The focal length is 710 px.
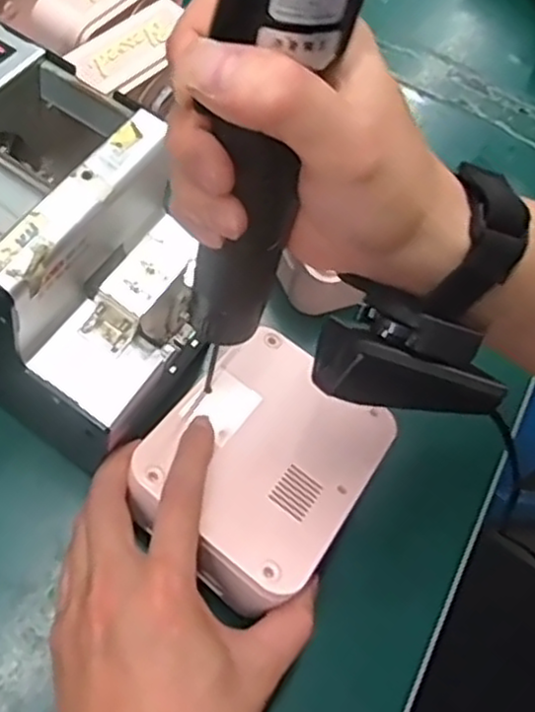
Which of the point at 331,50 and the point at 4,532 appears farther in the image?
the point at 4,532

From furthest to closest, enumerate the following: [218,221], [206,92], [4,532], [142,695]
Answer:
[4,532]
[142,695]
[218,221]
[206,92]

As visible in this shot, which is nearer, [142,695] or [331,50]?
[331,50]

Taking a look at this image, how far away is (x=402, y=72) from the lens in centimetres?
61.6

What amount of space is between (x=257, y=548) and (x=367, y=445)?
85 mm

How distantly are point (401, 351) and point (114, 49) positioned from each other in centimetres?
27.4

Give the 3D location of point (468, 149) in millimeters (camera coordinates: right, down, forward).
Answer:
(157, -169, 587)

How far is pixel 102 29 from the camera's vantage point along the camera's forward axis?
0.431 m

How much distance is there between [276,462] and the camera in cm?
37.2

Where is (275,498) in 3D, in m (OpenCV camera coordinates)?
(0.001, 0.067, 0.362)

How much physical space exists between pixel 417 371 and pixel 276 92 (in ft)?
0.431

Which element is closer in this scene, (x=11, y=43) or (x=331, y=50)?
(x=331, y=50)

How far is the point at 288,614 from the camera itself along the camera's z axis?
1.137 ft

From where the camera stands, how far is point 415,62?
2.043 ft

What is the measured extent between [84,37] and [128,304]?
0.685 ft

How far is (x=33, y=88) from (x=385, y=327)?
22.4cm

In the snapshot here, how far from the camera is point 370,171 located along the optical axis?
22.2cm

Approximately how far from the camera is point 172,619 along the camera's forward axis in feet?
0.988

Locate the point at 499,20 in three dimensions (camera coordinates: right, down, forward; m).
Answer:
(0.218, -0.324, 0.686)

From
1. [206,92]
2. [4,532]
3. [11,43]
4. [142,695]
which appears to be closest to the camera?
[206,92]

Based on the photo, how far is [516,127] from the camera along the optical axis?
2.007 ft

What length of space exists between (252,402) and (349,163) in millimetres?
191

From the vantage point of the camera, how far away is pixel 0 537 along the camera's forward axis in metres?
0.422
